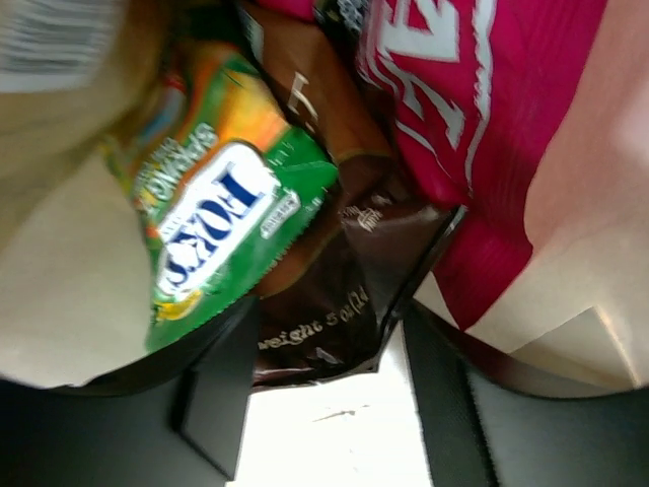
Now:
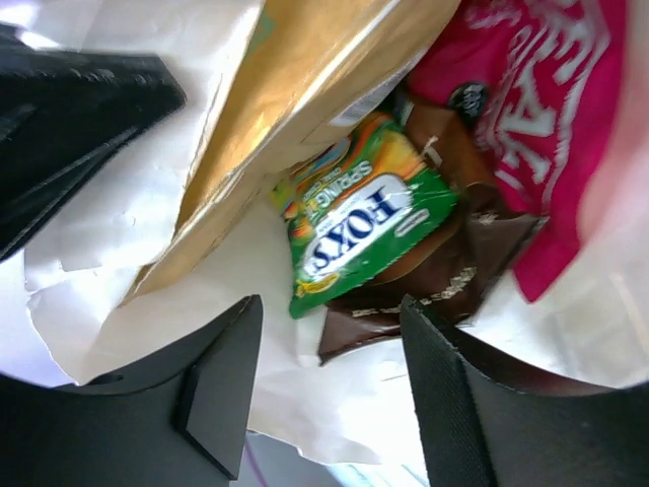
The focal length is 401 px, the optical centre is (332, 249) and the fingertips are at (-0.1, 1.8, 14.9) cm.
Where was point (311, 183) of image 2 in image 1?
[139, 164]
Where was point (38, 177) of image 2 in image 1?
out of view
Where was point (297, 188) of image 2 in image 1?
[130, 170]
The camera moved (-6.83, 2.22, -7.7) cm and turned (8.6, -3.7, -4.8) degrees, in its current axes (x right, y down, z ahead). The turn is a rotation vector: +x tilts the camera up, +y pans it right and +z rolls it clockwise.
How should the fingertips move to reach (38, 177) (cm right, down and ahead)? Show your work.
Same point in image 1: out of view, so can't triangulate
Depth by eye ≈ 13.4 cm
Right of the camera ≈ -10.0 cm
Down from the camera ≈ -2.5 cm
From the fingertips = (right, down, depth) - fingertips = (-10.0, -2.5, 13.4) - (-0.1, 1.8, 14.9) = (-9.9, -4.3, -1.5) cm
Between the fingers? no
